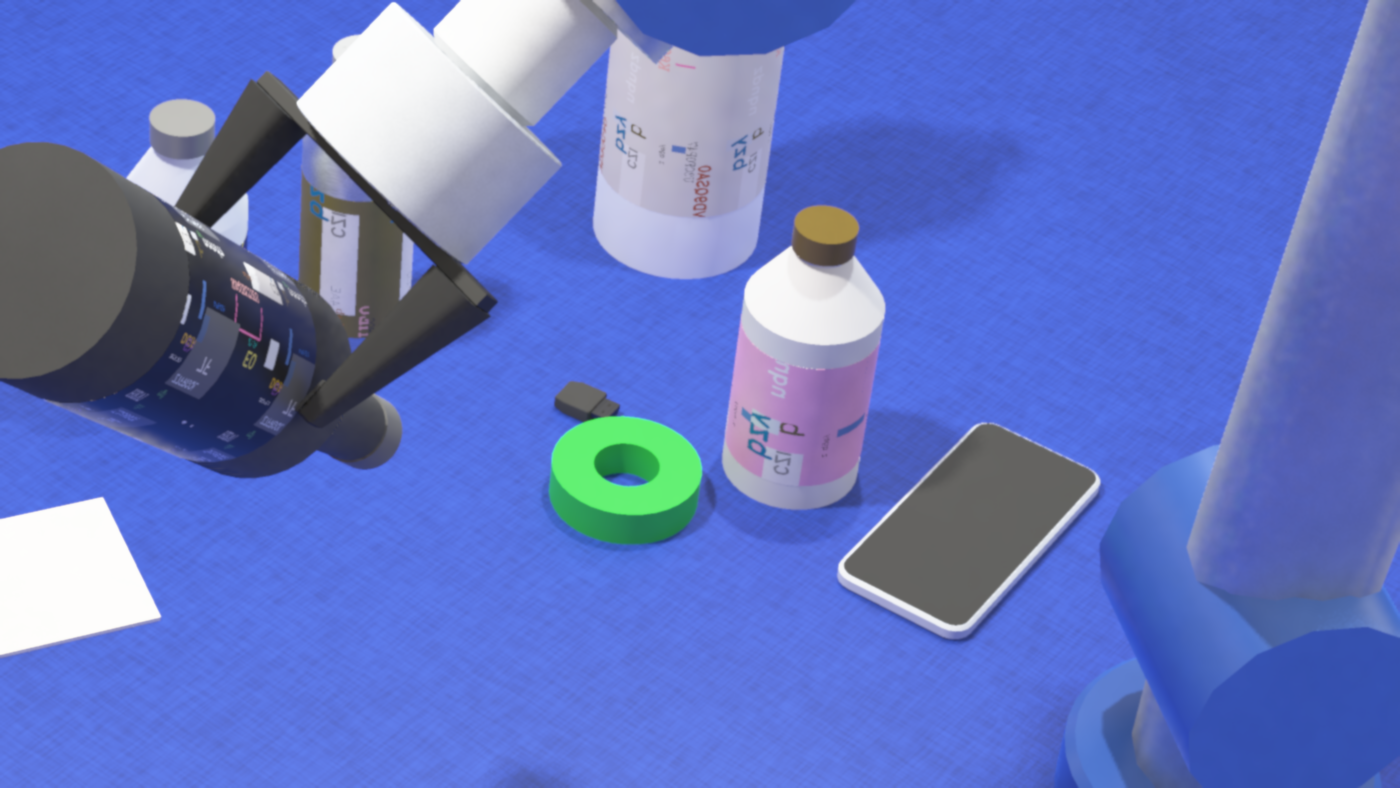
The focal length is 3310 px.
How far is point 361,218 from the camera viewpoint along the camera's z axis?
5.232 feet

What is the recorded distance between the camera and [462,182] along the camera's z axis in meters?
1.14

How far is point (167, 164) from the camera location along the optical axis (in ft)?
5.03

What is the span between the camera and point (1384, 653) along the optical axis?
1.34 metres

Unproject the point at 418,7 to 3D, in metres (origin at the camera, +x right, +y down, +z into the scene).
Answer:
(-0.162, -0.222, 1.906)

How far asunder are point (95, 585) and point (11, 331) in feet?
1.61

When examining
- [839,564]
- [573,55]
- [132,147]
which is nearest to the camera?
[573,55]

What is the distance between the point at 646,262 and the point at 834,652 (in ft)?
0.96

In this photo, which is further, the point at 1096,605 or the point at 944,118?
the point at 944,118

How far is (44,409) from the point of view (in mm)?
1599

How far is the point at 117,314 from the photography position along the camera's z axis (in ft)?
3.35

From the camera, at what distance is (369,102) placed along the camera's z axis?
113.4 cm

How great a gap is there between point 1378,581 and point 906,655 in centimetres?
25.7

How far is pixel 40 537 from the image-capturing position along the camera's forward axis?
1.52 metres

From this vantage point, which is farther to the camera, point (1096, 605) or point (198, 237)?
point (1096, 605)

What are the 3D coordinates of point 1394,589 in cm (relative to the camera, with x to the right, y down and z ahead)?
(33.5, 9.4, 159.6)

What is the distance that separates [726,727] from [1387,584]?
0.35 metres
